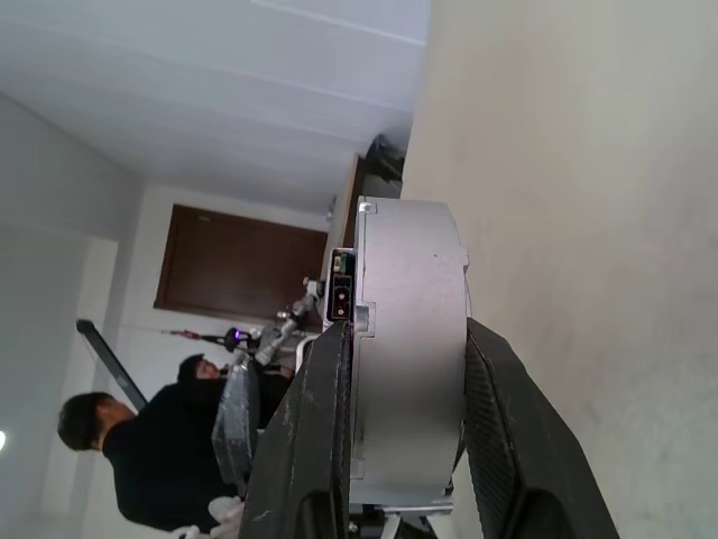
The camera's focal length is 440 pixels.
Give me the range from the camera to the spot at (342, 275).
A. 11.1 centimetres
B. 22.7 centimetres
A
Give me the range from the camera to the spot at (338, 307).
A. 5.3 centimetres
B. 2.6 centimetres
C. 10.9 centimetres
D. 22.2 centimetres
C
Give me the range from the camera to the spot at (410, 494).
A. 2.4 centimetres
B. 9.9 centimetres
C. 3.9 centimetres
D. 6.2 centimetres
B
